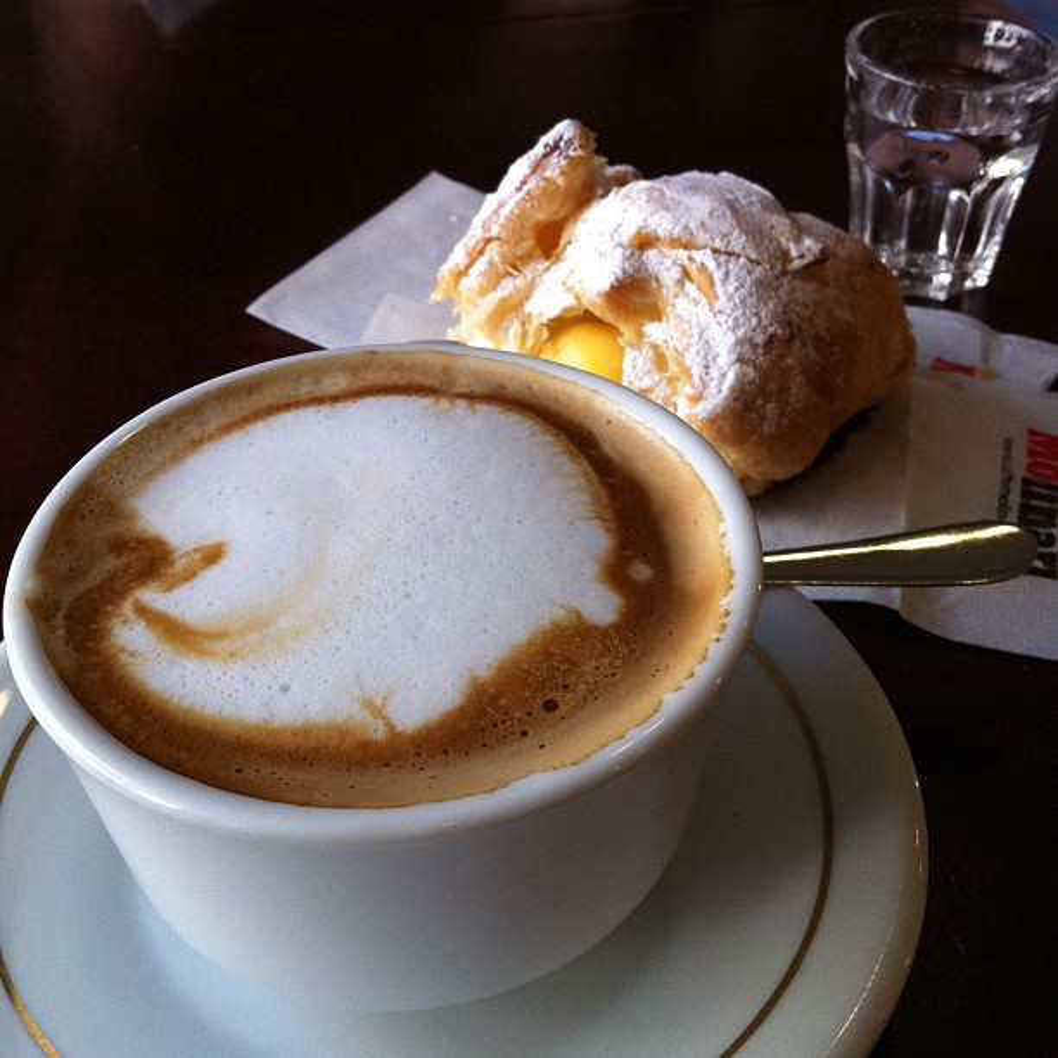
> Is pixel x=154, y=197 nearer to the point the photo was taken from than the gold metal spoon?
no
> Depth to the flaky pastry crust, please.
about 0.347 meters
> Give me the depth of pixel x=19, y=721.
about 0.262 meters
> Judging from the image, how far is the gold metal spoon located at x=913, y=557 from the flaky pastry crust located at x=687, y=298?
about 0.079 meters
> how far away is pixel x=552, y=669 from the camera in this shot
about 0.228 meters
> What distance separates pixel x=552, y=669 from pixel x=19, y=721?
about 0.082 meters
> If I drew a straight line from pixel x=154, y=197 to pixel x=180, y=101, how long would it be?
about 0.057 meters
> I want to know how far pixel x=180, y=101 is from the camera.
about 0.472 meters
